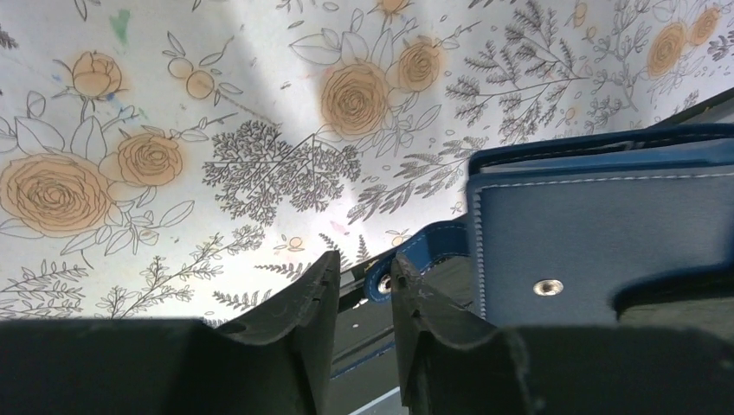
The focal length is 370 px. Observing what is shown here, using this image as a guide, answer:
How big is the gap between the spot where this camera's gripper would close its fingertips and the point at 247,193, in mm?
87

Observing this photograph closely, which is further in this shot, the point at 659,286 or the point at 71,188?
the point at 71,188

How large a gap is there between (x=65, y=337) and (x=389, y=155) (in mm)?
204

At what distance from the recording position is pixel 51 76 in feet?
0.479

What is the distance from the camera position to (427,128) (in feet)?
0.753

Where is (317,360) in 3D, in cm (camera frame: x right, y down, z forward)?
(-1.2, 3.5, 8.7)

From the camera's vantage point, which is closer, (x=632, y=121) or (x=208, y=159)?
(x=208, y=159)

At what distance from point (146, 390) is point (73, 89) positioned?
17.1cm

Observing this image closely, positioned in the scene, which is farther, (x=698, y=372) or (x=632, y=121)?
(x=632, y=121)

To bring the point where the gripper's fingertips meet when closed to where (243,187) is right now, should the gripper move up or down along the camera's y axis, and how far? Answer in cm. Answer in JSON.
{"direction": "up", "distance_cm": 3.2}

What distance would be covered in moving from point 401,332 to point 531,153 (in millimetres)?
63

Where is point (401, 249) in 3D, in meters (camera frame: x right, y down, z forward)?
(0.013, 0.015, 0.148)

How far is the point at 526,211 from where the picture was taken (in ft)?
0.350

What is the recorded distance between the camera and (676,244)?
4.14 inches

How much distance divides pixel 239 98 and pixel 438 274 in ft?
0.646

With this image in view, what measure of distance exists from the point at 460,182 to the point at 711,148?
0.566 ft

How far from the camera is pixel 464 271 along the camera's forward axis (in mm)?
307

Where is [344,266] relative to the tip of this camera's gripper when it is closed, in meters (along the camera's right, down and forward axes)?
(-0.014, 0.019, 0.105)

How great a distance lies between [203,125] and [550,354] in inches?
7.14

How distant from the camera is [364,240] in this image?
250 mm

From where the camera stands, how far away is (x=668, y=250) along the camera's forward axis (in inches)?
4.23

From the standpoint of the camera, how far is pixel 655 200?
0.317 ft

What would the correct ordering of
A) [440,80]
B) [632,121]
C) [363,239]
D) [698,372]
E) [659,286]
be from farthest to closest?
[632,121] > [363,239] > [440,80] > [659,286] > [698,372]

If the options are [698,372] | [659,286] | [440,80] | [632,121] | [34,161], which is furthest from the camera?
[632,121]

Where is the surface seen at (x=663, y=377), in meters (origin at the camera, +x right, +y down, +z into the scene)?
(0.025, 0.014, 0.031)

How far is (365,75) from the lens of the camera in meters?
0.198

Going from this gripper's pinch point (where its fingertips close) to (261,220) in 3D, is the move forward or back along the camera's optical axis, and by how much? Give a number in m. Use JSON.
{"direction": "forward", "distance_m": 0.063}
